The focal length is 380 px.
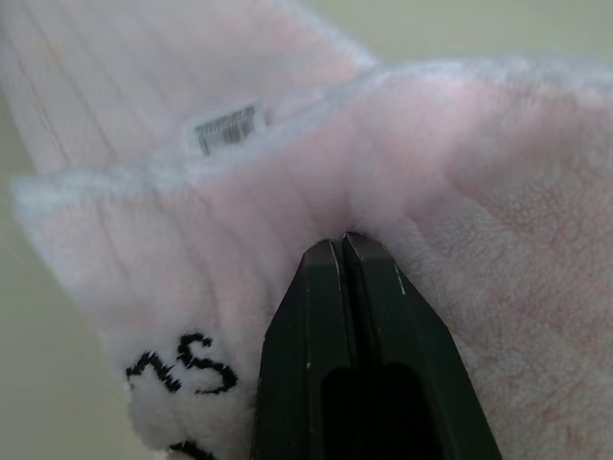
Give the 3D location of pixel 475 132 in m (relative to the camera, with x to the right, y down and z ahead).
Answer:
(0.041, -0.023, 0.088)

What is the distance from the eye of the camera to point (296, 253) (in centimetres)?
9.1

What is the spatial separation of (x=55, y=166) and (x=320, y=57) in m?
0.09

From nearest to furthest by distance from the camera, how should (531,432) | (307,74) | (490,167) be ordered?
1. (531,432)
2. (490,167)
3. (307,74)

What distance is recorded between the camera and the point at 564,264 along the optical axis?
73 mm

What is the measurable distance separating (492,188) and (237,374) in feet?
0.22

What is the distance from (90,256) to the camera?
85 mm

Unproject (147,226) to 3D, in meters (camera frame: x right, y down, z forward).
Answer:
(-0.037, -0.001, 0.090)

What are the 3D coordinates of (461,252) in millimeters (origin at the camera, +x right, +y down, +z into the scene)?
(34, 5, 81)

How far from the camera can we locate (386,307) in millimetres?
64

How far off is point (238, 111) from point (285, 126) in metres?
0.02

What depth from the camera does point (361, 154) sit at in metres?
0.10

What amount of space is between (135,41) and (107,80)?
24 millimetres

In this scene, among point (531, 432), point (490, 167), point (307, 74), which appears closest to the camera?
point (531, 432)

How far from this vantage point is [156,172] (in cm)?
9.9

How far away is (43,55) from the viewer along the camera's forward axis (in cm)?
14.9

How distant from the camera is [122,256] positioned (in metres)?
0.09

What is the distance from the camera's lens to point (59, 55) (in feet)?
0.49

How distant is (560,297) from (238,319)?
0.209ft

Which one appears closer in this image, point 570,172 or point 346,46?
point 570,172

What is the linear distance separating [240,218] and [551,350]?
7.0cm

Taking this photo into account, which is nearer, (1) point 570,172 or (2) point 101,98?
(1) point 570,172

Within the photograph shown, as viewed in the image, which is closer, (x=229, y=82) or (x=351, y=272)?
(x=351, y=272)
